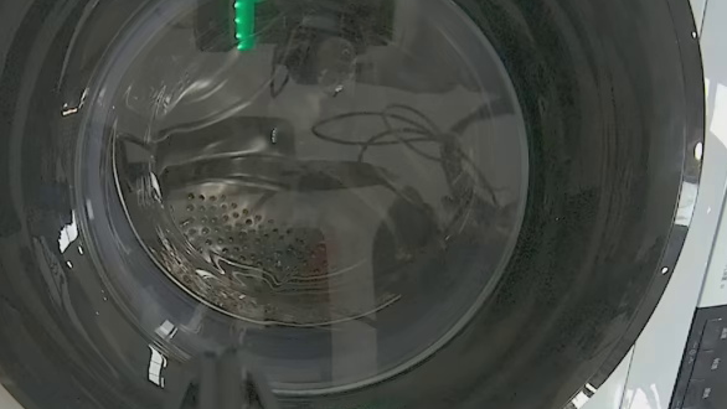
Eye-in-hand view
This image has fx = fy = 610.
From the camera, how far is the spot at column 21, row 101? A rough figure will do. 31 centimeters.
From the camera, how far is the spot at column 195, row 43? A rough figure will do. 36 centimeters.
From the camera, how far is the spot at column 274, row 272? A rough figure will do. 42 centimeters.
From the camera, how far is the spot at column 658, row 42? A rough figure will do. 34 centimeters.
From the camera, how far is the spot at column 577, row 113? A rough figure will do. 36 centimeters.
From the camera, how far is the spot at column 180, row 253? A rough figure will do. 41 centimeters.
